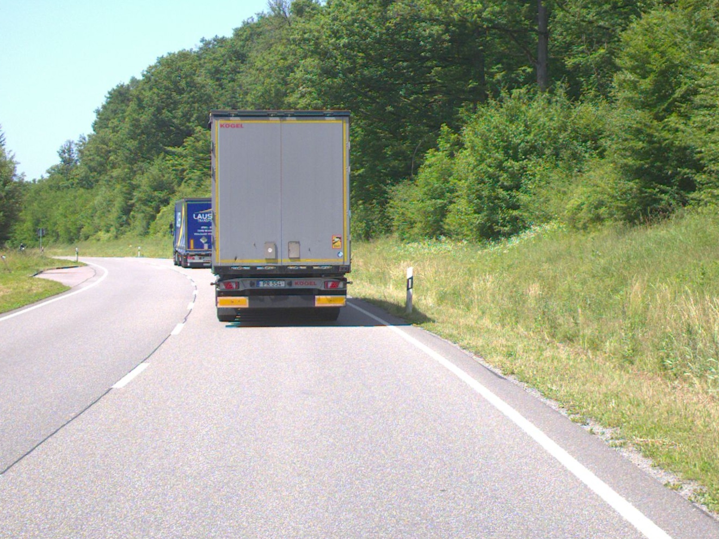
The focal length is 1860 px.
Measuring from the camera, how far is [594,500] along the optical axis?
11228mm

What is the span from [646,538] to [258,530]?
2.07m

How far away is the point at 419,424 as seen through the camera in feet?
52.1

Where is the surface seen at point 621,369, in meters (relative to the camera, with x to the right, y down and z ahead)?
(3.23, 1.22, 22.94)

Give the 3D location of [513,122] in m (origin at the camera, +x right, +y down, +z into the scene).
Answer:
(5.56, -5.28, 67.16)

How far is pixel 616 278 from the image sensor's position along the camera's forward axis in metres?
37.7

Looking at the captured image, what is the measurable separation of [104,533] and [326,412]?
7.24 meters

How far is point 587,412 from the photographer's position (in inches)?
668

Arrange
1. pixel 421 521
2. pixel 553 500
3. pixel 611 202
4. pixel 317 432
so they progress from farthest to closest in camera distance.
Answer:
pixel 611 202, pixel 317 432, pixel 553 500, pixel 421 521

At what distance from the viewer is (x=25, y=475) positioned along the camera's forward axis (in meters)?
12.5

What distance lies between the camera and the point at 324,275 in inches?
1442

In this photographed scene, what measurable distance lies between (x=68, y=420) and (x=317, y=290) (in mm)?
18505

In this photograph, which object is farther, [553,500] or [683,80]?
[683,80]

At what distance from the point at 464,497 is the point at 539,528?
1.31 m

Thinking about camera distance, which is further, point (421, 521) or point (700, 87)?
point (700, 87)

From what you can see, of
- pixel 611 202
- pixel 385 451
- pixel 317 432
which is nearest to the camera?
pixel 385 451

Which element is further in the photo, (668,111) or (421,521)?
(668,111)

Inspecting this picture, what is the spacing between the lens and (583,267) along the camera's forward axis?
145 ft

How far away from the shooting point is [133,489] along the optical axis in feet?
38.6

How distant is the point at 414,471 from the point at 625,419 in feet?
12.9

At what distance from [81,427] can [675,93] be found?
1376 inches

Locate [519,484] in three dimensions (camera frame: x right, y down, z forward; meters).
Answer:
(1.03, 1.38, 12.05)

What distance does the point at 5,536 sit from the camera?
9.83 metres
